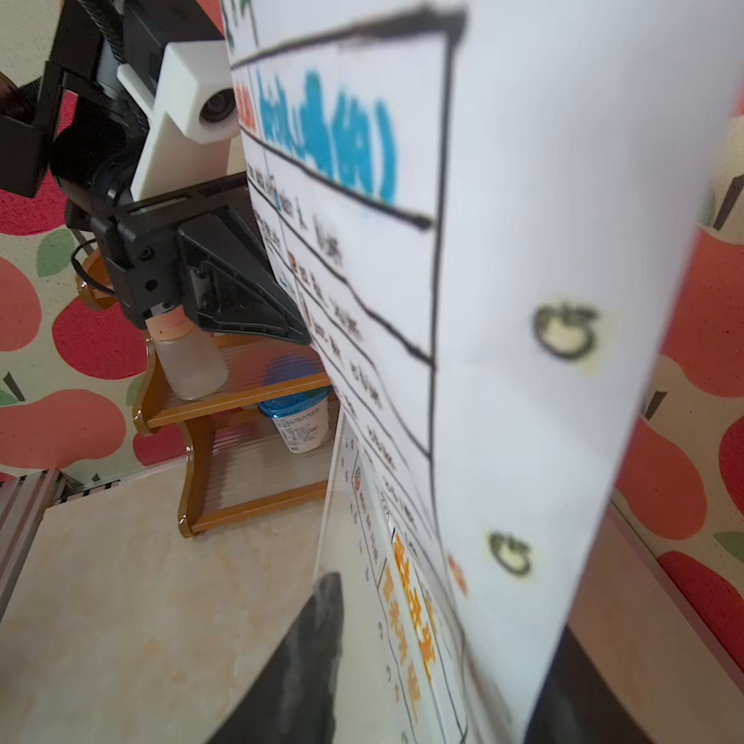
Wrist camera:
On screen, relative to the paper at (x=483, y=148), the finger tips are lower.
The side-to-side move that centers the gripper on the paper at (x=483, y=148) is 0.6 cm right.
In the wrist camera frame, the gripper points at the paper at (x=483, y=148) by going up.
